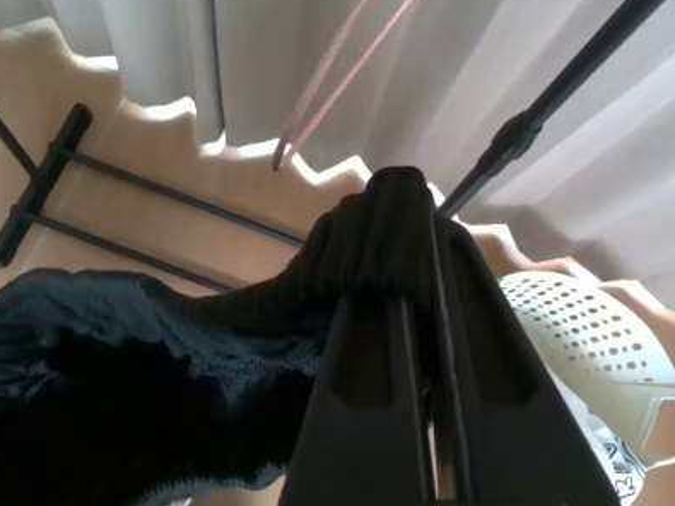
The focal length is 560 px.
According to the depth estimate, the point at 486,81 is 3 feet from the camera.
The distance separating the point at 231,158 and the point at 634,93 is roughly 3 feet.
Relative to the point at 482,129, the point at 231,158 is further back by 1 foot.
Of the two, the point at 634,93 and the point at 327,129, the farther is the point at 327,129.
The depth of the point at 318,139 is 4 feet.
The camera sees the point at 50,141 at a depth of 4 feet.
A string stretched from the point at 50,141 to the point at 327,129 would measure 2 feet.
